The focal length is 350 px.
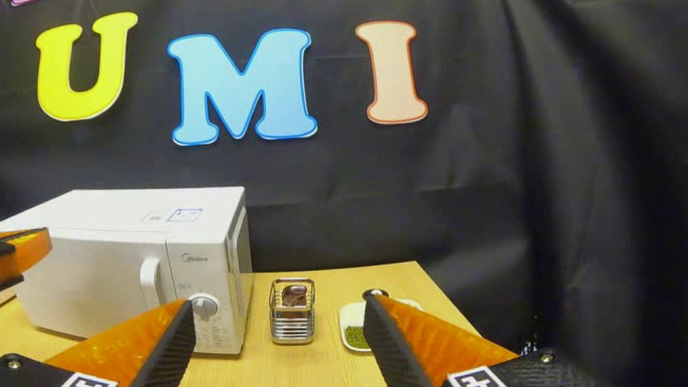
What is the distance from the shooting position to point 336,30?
0.741m

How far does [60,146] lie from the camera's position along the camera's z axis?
62.9cm

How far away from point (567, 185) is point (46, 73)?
4.361 ft

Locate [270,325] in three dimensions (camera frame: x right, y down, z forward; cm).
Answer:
(-12.0, 27.1, 55.5)

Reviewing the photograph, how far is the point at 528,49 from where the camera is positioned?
69.1 centimetres

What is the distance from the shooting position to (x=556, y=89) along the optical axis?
64.6 cm

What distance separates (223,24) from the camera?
67.9cm

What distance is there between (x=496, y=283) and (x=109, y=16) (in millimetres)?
1299

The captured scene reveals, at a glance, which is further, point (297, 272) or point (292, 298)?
point (297, 272)

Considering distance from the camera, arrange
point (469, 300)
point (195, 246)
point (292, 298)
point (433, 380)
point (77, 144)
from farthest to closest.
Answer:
point (469, 300) > point (77, 144) > point (292, 298) > point (195, 246) > point (433, 380)

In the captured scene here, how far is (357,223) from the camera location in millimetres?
829

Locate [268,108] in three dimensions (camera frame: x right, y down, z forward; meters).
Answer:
(-0.171, -0.224, 0.743)

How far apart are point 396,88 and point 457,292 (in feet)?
2.031

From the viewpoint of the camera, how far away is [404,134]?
816mm

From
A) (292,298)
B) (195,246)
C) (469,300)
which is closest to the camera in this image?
(195,246)

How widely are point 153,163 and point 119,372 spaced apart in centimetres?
74.8

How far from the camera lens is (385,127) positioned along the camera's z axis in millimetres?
805

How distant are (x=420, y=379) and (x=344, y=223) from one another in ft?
2.414

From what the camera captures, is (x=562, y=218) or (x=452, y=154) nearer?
(x=562, y=218)

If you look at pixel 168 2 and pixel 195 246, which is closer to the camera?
pixel 195 246

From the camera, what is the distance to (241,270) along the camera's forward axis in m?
0.511

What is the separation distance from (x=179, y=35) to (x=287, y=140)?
40.2 cm

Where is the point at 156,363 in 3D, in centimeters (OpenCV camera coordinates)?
(-5.8, 6.7, 8.7)
